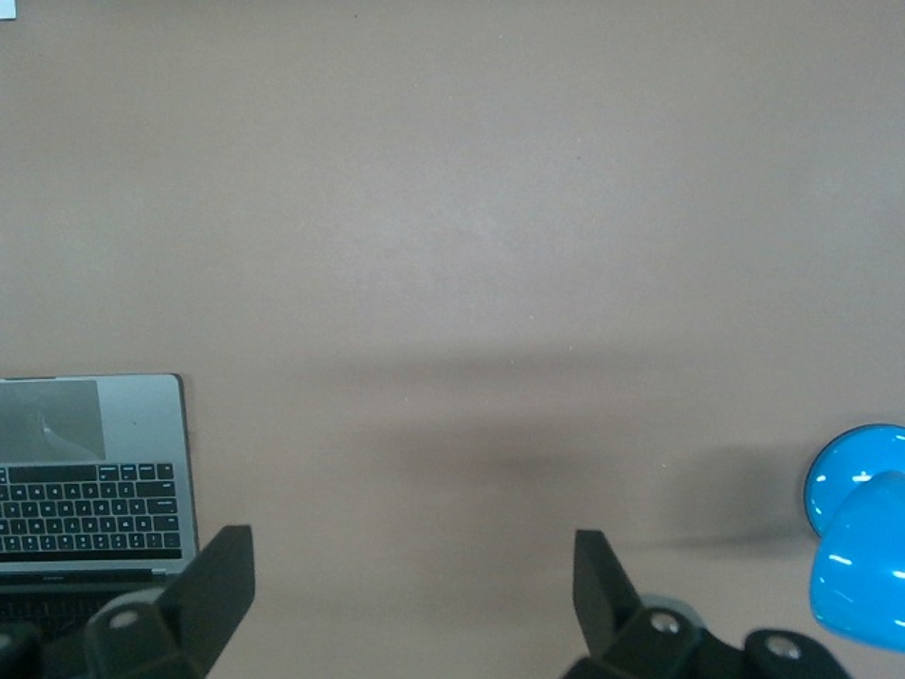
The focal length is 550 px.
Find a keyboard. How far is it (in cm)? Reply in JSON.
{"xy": [74, 512], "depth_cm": 56.2}
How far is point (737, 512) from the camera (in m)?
0.552
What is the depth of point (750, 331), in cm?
53.2
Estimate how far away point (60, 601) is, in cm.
56.7
